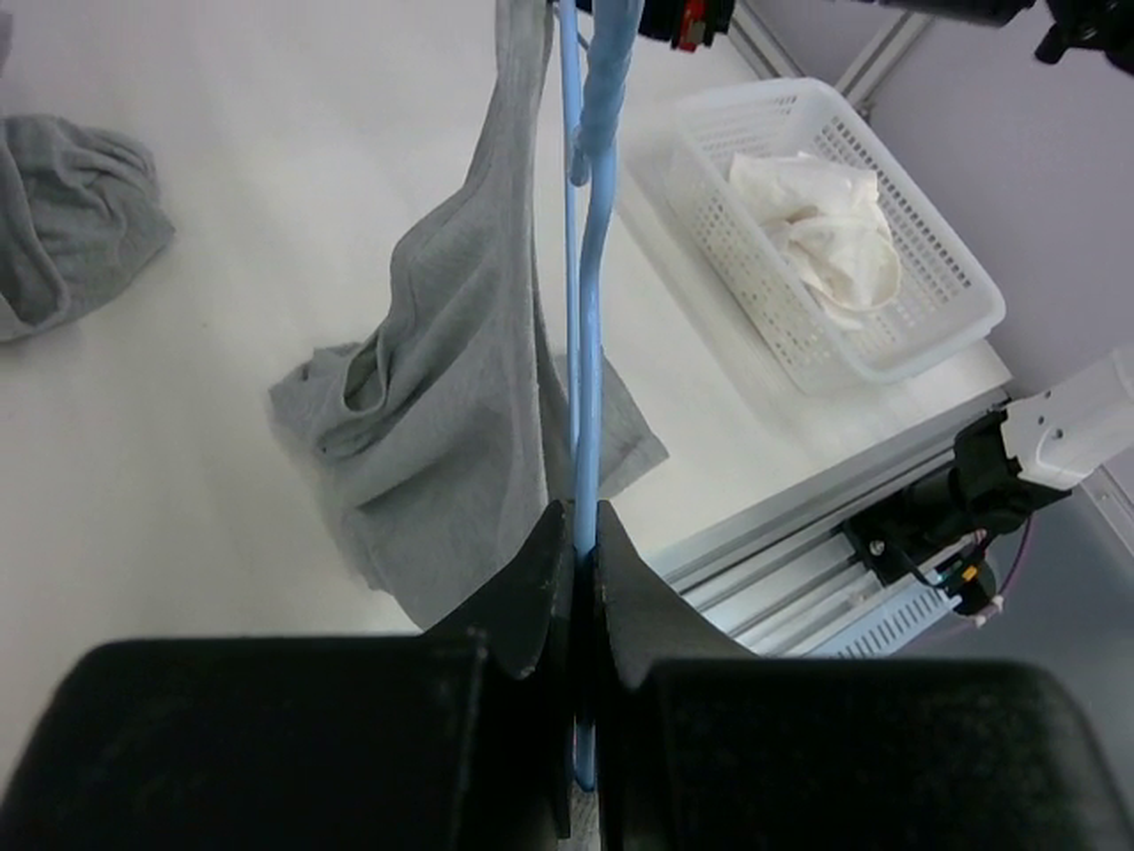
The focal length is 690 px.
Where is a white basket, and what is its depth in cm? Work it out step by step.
Pixel: (947, 309)
Edges: (723, 90), (921, 371)
Size in the image = sqrt((921 - 723)^2 + (371 - 90)^2) = 344 px
Real size ≈ 35.0 cm
Distance from the camera = focal length * real size / size in the image = 690 * 35.0 / 344 = 70.2 cm
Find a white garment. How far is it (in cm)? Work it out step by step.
Pixel: (817, 208)
Edges: (786, 158), (891, 298)
Size in the image = sqrt((891 - 786)^2 + (298 - 158)^2) = 175 px
Real size ≈ 17.3 cm
Distance from the camera = focal length * real size / size in the image = 690 * 17.3 / 175 = 68.2 cm
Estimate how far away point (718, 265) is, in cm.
72.8
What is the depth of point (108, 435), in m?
0.469
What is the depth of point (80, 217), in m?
0.475
